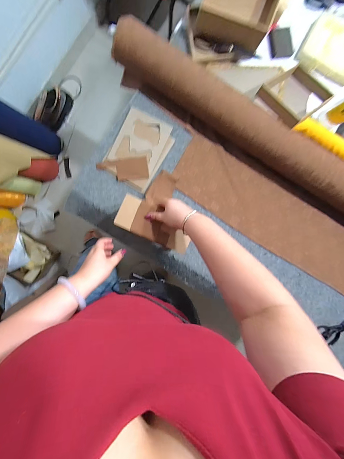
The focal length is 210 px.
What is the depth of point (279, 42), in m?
0.737
